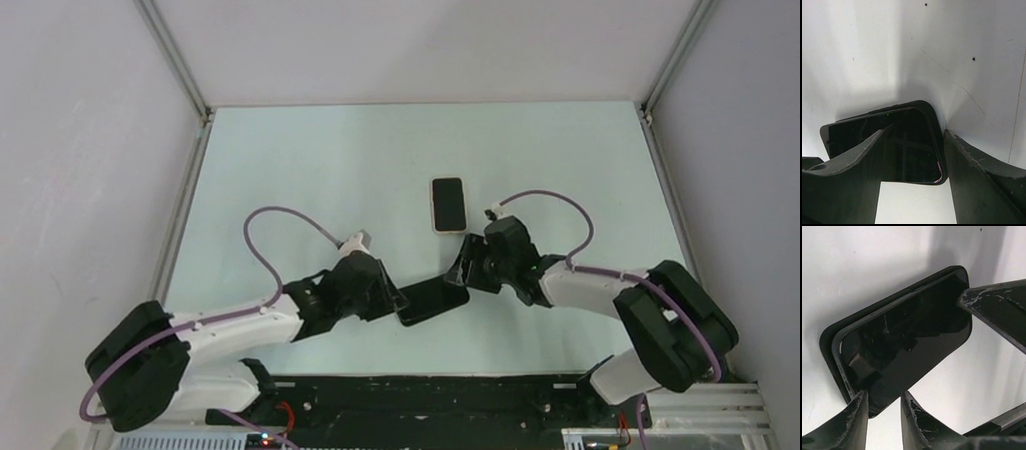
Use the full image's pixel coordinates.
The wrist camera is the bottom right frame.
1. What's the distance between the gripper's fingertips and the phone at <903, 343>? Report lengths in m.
0.056
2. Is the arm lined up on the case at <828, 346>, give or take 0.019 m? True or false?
false
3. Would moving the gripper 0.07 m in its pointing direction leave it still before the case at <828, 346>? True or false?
false
